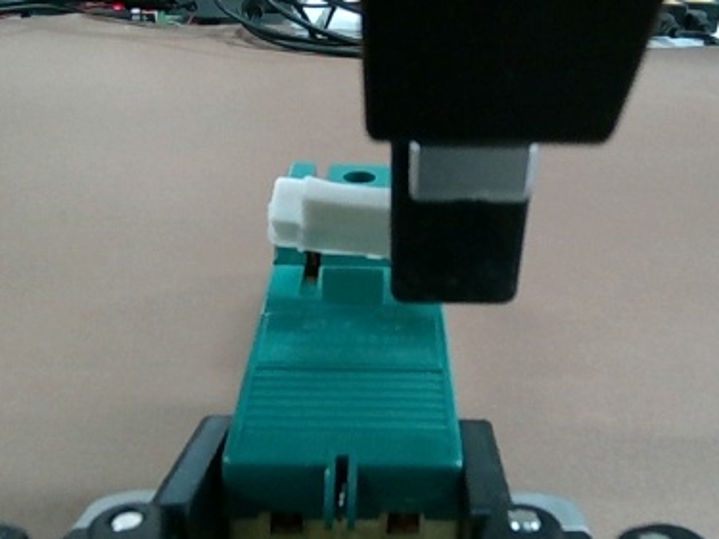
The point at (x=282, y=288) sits 7.2 inches from the camera.
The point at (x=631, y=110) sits 16.9 inches from the camera.
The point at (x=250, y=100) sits 16.9 inches from the camera.
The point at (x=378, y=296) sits 7.0 inches from the camera.
